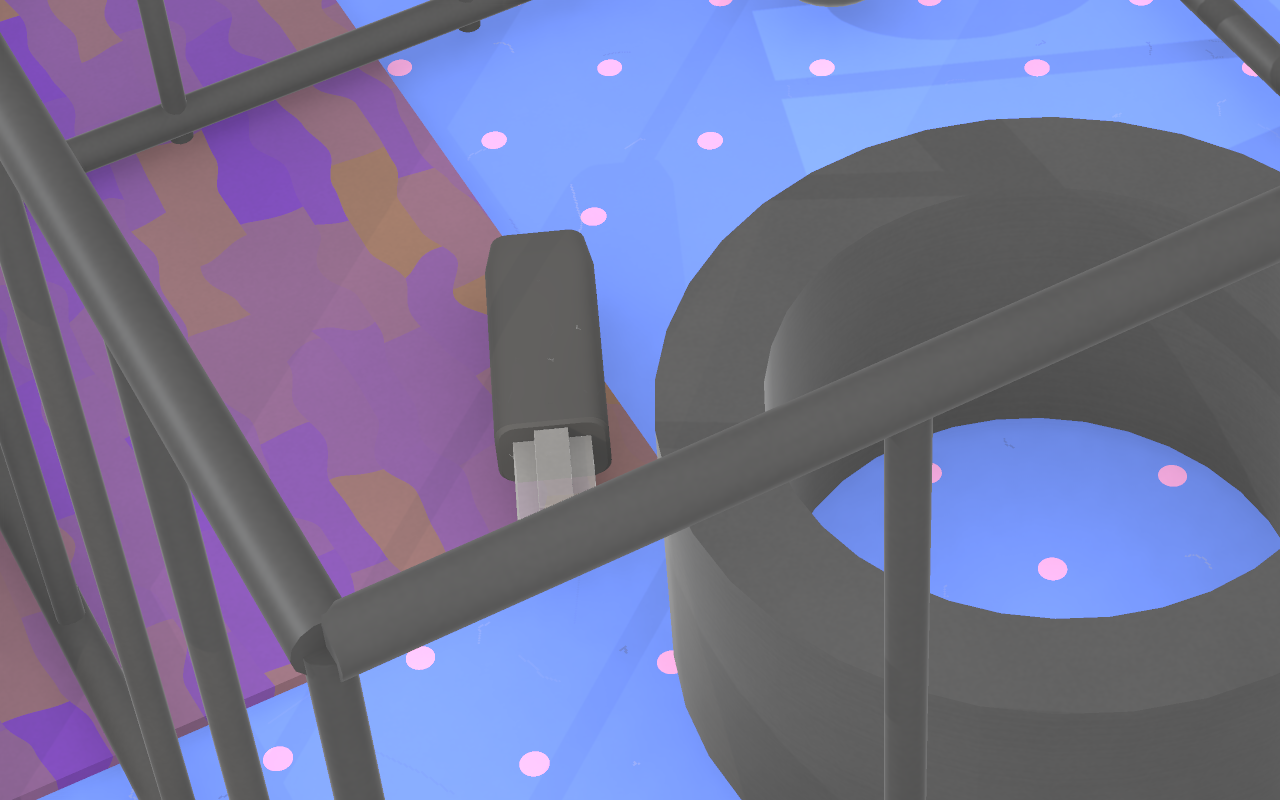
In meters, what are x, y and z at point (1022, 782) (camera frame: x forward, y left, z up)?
(0.378, -0.047, -0.047)

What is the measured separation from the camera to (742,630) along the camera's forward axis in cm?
38.8

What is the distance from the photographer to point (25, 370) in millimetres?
481

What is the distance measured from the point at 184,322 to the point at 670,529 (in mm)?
249

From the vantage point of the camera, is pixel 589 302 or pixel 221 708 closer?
pixel 221 708

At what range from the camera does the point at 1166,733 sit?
37.0 centimetres

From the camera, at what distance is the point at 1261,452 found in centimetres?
43.9

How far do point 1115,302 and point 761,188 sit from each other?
0.801 ft

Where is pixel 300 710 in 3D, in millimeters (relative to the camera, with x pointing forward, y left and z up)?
(436, 48, -44)

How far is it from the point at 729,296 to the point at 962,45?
124mm

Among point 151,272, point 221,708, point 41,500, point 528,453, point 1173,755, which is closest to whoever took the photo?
point 221,708

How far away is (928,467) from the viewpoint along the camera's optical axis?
26.4cm

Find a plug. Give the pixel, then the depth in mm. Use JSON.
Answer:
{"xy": [546, 367], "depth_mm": 457}

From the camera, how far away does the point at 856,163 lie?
0.432 m

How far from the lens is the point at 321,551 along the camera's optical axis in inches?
17.82

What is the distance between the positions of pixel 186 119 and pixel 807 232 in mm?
133

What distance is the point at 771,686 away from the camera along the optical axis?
0.390m

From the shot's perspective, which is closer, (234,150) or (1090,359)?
(1090,359)
